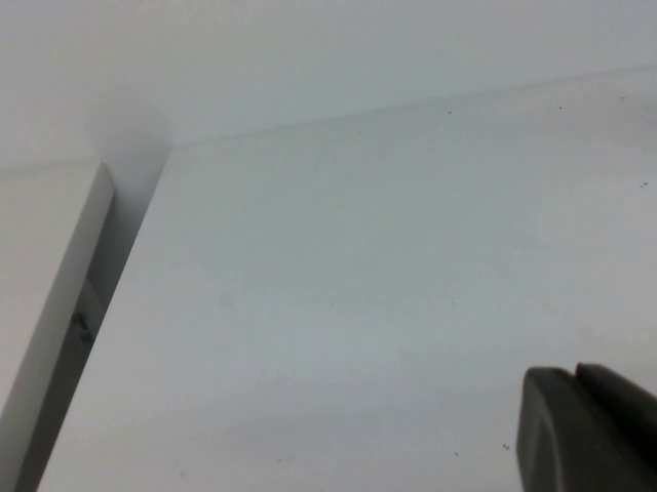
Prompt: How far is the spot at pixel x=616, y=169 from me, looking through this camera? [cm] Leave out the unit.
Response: 40.8

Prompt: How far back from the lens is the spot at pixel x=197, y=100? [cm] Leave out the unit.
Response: 50.8

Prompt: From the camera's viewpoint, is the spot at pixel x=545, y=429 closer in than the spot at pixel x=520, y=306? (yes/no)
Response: Yes

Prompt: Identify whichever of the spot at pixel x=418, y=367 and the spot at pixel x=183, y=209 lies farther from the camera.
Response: spot at pixel x=183, y=209

